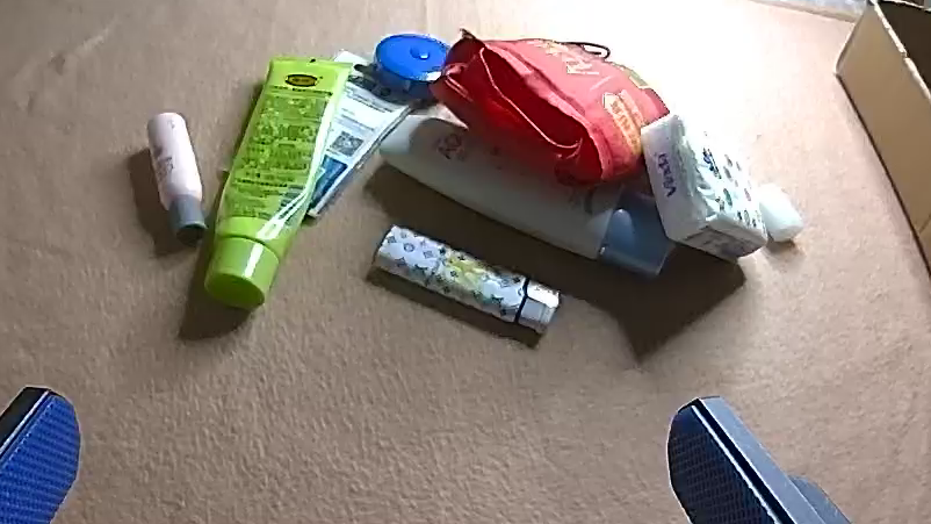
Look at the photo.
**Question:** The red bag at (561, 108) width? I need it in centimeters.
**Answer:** around 9.8 centimeters

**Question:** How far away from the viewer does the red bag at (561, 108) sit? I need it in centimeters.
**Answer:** around 30.0 centimeters

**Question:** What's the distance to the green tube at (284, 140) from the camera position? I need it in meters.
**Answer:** around 0.345 meters

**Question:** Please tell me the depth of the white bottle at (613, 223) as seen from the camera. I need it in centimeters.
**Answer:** around 30.5 centimeters

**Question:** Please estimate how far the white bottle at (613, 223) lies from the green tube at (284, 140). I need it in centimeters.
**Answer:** around 15.9 centimeters

